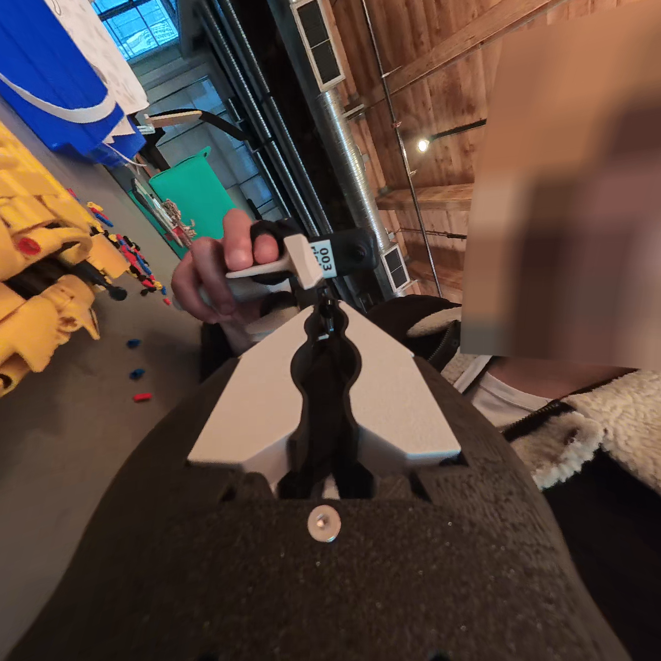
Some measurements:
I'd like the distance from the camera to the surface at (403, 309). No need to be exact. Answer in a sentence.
The estimated depth of the surface at (403, 309) from the camera is 0.41 metres.
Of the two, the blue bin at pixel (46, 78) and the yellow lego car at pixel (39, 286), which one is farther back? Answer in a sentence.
Given the blue bin at pixel (46, 78) and the yellow lego car at pixel (39, 286), the farther one from the lens is the blue bin.
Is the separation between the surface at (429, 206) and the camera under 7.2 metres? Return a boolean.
true
